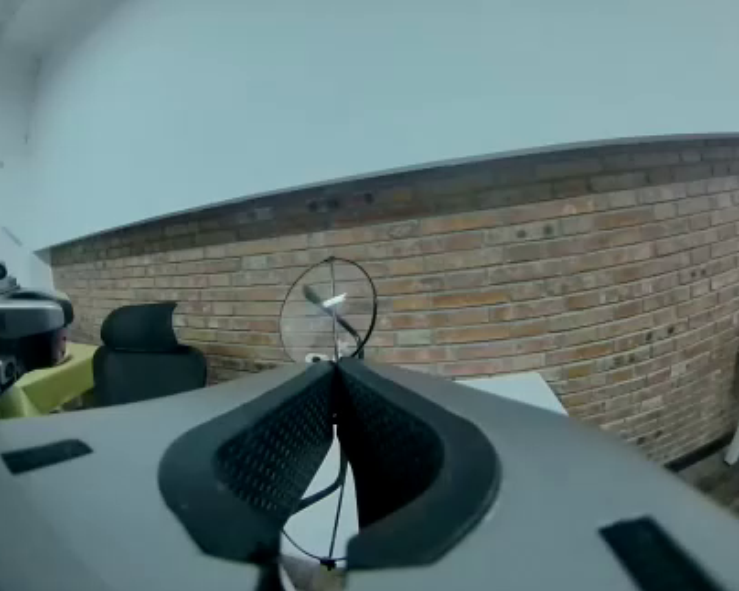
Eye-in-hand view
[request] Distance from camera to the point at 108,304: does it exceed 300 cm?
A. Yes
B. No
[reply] B
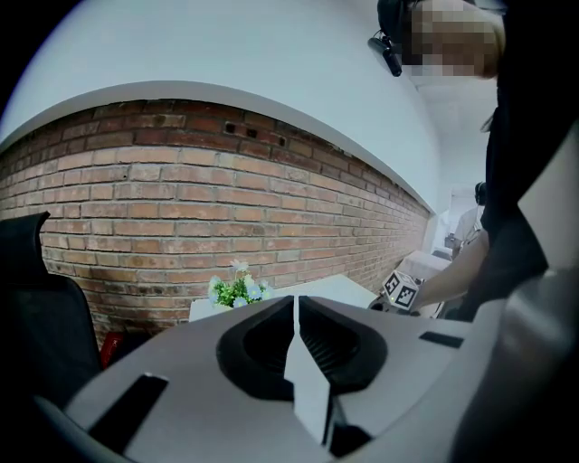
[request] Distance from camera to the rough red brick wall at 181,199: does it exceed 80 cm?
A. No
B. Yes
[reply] A
